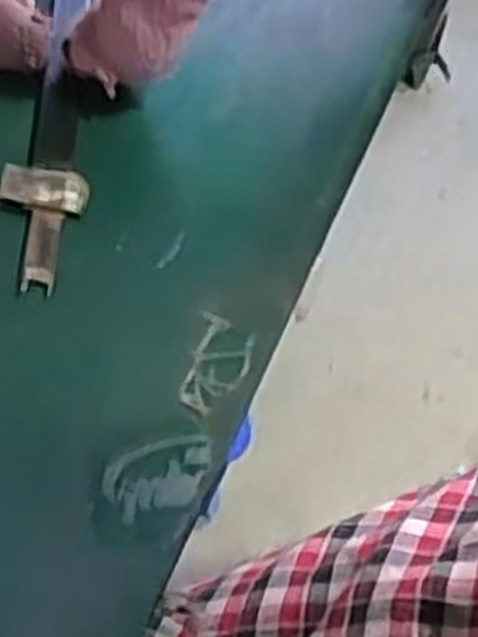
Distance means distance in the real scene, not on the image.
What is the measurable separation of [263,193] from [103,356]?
69 mm

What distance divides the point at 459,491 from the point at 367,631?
0.268 feet

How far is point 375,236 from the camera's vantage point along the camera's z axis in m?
1.121

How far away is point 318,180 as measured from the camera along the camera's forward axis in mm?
307

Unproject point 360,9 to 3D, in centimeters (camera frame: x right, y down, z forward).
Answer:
(3.8, -9.9, 34.0)

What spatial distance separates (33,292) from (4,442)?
0.147 feet

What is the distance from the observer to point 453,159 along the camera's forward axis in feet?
3.833

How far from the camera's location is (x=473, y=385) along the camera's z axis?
1105 millimetres

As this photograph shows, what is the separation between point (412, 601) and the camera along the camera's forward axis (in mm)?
383

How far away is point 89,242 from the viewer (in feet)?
0.963

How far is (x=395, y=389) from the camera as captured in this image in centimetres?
108.5

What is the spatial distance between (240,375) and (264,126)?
0.079m

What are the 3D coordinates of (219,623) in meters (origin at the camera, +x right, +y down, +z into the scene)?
(-0.008, 0.132, 0.429)

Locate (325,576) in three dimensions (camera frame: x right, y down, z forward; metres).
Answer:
(0.036, 0.109, 0.423)

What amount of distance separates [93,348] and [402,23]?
14.8 centimetres

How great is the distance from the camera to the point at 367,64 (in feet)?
1.077

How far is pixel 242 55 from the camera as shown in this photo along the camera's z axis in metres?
0.319
